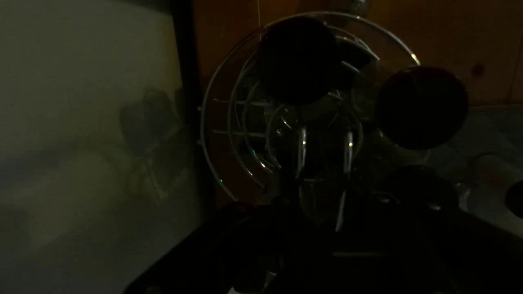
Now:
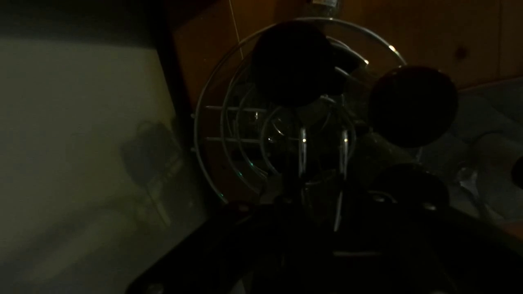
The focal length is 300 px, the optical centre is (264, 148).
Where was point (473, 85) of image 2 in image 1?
[483, 104]
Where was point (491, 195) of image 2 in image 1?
[479, 215]
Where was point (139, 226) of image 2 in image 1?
[132, 195]
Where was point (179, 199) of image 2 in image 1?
[174, 173]
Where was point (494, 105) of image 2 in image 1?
[499, 128]
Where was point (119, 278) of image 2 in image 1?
[106, 244]
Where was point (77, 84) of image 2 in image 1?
[90, 38]
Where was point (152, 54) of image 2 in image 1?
[167, 21]
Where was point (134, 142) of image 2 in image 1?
[138, 108]
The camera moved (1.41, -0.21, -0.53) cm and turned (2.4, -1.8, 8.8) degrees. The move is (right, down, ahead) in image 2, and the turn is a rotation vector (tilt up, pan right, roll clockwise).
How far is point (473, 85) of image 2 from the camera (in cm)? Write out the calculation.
In image 1: (483, 104)
Lens distortion: small
With the camera's turn undone = (483, 104) rotated by (-2.4, 1.8, -8.8) degrees = (487, 82)
Parallax in x = 487 - 473 = 14 px
Pixels from centre = 487 - 264 = 223 px
Depth = (focal length × move right - pixels from centre × move ahead) / parallax = (300 × 1.41 - 223 × (-0.53)) / 14 = (423 - (-118.19)) / 14 = 541.19 / 14 = 38.7 cm
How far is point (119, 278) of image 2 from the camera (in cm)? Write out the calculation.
In image 1: (106, 244)
Lens distortion: small
With the camera's turn undone = (106, 244) rotated by (-2.4, 1.8, -8.8) degrees = (133, 279)
Parallax in x = 133 - 119 = 14 px
Pixels from centre = 133 - 264 = -131 px
Depth = (focal length × move right - pixels from centre × move ahead) / parallax = (300 × 1.41 - (-131) × (-0.53)) / 14 = (423 - 69.43) / 14 = 353.57 / 14 = 25.3 cm
